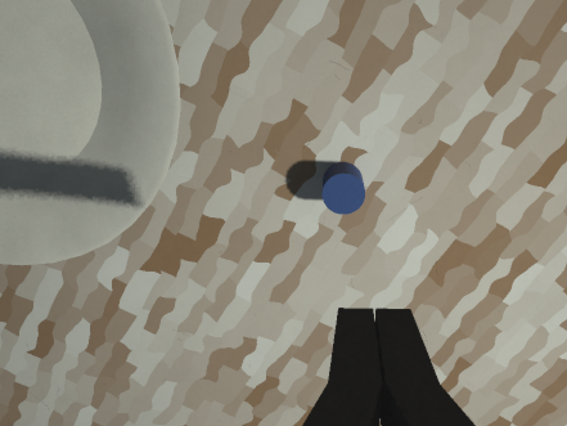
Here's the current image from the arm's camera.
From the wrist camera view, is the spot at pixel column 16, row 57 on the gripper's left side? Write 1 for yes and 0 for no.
1
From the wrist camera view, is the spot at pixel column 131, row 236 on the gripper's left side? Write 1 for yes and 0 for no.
1
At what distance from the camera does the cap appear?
8.8 inches
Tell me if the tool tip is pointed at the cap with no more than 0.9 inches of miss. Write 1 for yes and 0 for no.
1
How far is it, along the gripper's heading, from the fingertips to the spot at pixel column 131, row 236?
5.1 inches
